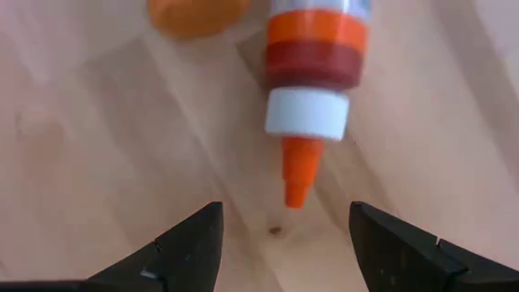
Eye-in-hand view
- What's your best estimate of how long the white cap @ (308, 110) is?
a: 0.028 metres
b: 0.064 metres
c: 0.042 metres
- a: 0.028 metres
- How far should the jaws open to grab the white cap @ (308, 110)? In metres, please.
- 0.016 metres
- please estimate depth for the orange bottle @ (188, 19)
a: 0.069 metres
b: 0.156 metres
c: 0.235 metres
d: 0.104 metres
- d: 0.104 metres
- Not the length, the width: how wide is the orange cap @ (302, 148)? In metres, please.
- 0.012 metres
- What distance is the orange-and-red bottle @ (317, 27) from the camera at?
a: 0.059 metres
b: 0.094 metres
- b: 0.094 metres
